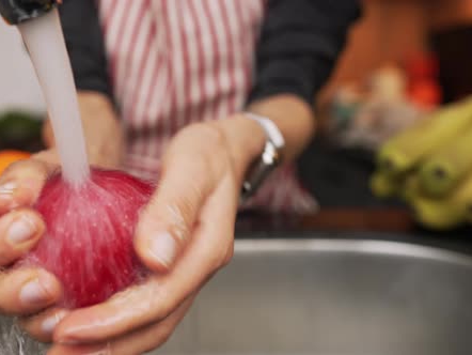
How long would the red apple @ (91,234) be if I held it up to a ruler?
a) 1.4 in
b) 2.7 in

b

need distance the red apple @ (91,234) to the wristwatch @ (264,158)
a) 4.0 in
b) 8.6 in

b

